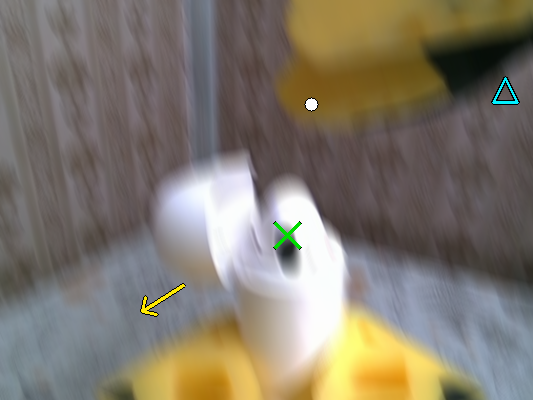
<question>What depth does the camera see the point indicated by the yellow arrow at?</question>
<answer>57.6 centimeters</answer>
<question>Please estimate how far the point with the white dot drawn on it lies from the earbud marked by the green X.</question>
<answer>8.1 centimeters</answer>
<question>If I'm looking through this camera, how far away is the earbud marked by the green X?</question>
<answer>7.1 centimeters</answer>
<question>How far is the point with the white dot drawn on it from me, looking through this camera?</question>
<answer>14.0 centimeters</answer>
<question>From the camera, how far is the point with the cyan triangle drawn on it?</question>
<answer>59.7 centimeters</answer>
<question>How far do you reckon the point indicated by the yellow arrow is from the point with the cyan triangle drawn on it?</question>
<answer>62.0 centimeters</answer>
